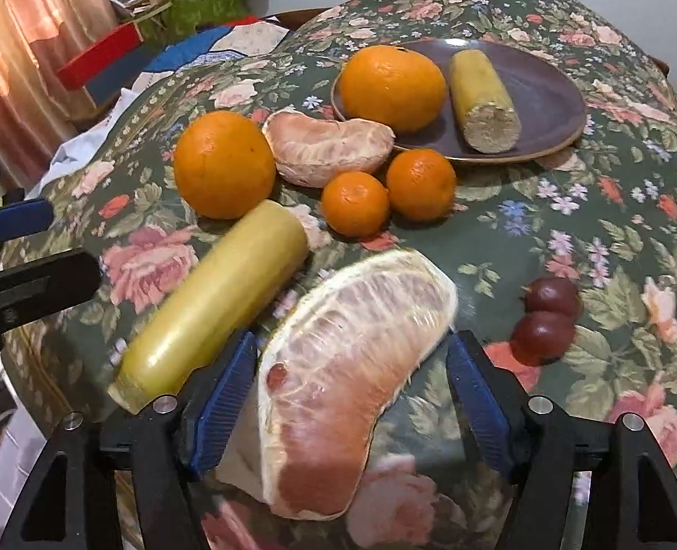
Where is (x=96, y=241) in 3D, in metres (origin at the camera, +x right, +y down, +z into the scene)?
(-0.161, -0.019, 0.186)

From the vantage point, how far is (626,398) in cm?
9.9

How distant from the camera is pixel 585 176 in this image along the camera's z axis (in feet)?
0.530

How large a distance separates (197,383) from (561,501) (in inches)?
3.64

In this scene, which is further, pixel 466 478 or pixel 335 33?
pixel 335 33

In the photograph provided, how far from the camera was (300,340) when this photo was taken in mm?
117

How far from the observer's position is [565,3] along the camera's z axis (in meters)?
0.353

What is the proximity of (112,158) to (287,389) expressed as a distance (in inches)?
13.35

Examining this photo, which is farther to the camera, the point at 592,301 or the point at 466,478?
the point at 592,301

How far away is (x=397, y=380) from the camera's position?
118 millimetres

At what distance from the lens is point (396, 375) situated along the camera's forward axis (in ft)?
0.388

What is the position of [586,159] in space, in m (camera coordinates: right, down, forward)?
(0.158, -0.072, 0.169)

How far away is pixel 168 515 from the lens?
46mm

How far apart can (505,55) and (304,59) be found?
0.202 meters

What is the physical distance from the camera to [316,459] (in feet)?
0.319

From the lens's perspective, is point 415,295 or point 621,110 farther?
point 621,110

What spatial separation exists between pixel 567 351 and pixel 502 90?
151 millimetres

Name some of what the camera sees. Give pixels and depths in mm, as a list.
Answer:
- brown plate (543, 100): 201 mm
- peeled pomelo wedge (345, 373): 113 mm
